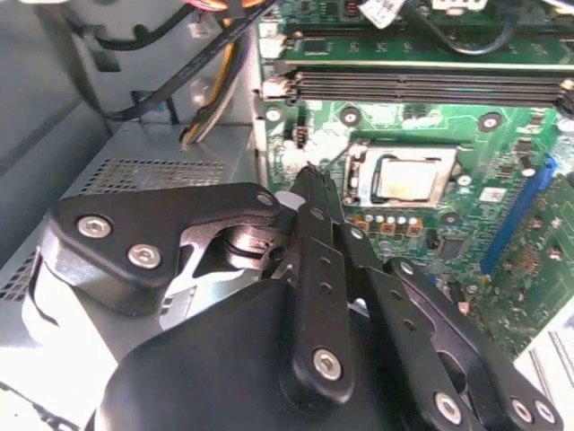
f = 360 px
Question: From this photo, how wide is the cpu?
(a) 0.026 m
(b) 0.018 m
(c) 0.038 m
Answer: (c) 0.038 m

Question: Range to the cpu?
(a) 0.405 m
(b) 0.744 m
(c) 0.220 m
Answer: (c) 0.220 m

